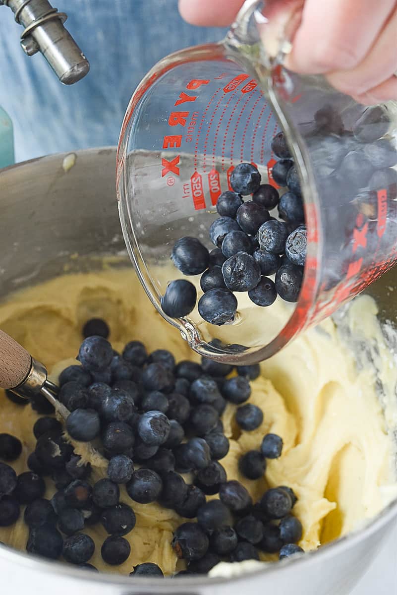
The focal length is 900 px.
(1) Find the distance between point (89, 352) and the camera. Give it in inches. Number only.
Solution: 12.6
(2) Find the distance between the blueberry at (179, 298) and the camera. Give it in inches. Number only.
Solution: 11.3
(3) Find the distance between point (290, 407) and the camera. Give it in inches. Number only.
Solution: 13.7
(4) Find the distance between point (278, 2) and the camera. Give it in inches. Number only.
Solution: 9.1
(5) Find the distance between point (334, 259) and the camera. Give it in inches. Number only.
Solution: 9.4
